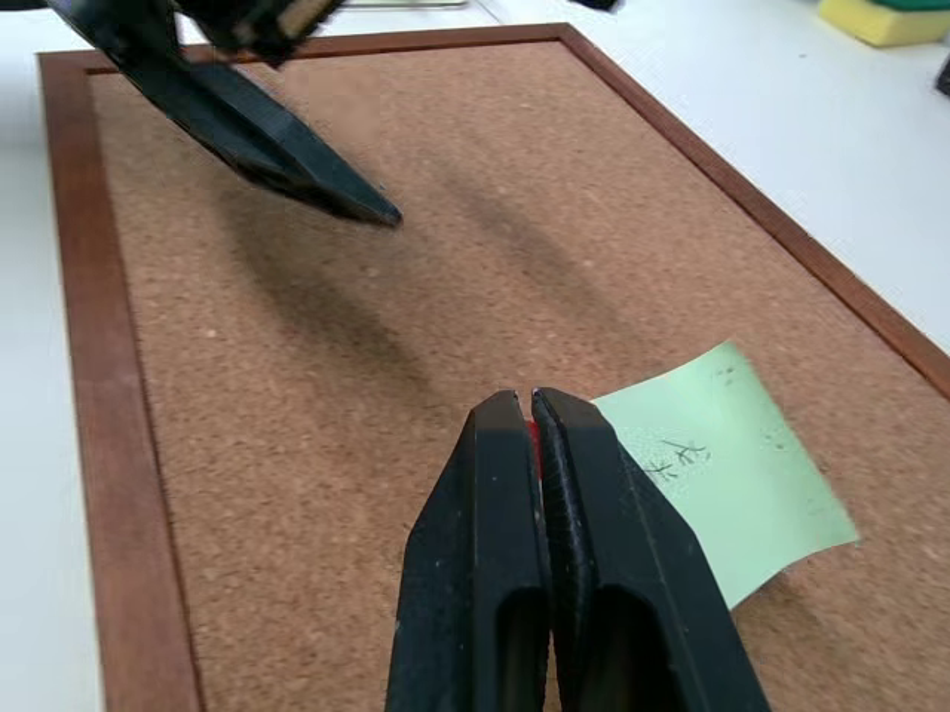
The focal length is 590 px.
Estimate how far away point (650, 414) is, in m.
0.15
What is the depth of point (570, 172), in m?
0.27
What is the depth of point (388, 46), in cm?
31.1
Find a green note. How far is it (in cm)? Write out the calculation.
Location: (725, 469)
Edges: (665, 374), (790, 563)
Size in pixels = sqrt((790 - 665)**2 + (563 - 374)**2) = 227 px
True size ~ 5.3 cm
Distance = focal length * true size / size in pixels = 590 * 5.3 / 227 = 13.8 cm
